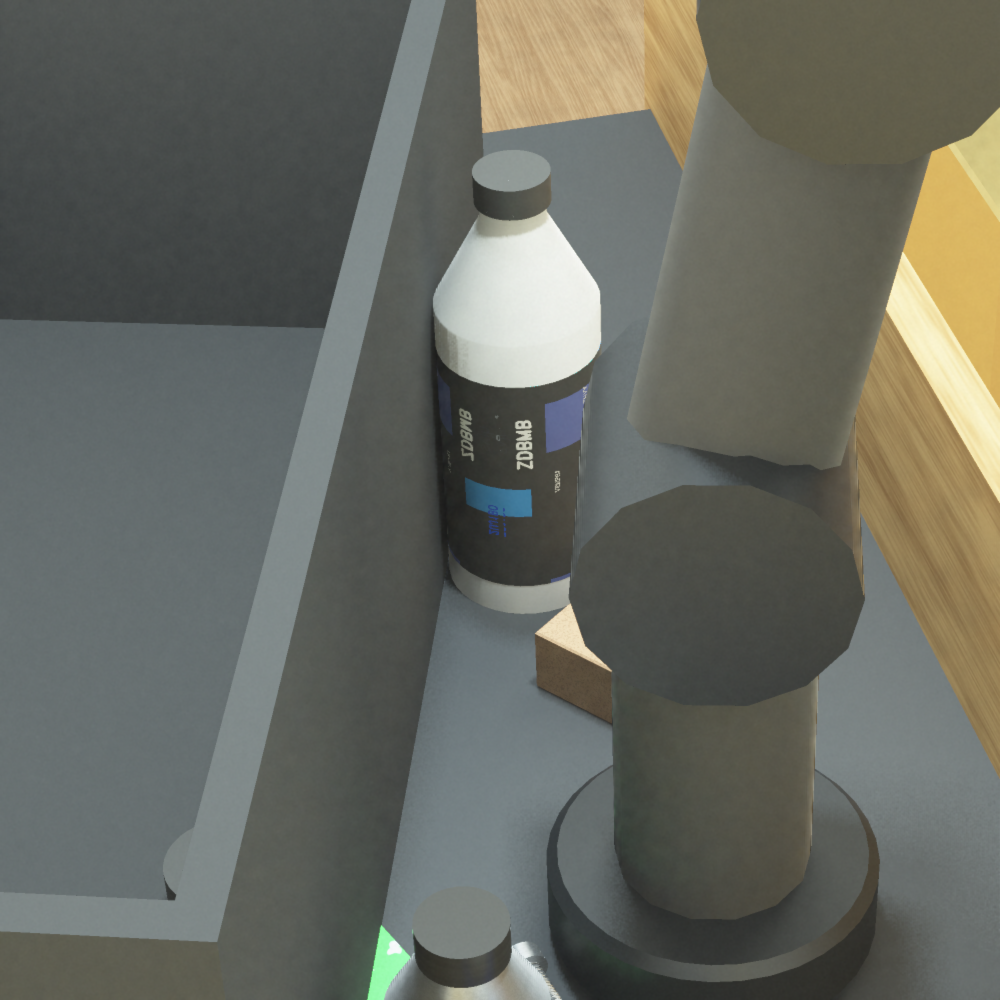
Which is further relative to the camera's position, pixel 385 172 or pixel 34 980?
pixel 385 172

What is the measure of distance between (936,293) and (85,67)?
1.395 meters

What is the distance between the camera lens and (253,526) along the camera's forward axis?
1199 mm

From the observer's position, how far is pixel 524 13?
123.90 inches

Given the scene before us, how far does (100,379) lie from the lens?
4.231 feet

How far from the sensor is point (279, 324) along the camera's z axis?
51.84 inches

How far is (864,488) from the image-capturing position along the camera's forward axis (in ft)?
3.886

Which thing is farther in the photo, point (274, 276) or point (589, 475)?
point (274, 276)

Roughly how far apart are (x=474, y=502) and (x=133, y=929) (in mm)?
426

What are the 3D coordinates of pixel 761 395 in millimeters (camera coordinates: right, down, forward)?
(78, -31, 826)

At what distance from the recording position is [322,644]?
86.5 cm

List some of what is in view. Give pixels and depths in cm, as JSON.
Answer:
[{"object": "bottle", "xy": [513, 390], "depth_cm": 108.1}]

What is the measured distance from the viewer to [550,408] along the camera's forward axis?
42.89 inches

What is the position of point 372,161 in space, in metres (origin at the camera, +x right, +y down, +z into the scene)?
(-0.047, -0.124, 1.016)

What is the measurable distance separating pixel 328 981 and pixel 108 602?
30.6 cm

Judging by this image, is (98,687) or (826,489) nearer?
(826,489)

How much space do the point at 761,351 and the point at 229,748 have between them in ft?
0.635

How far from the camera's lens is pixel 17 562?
118.6 cm
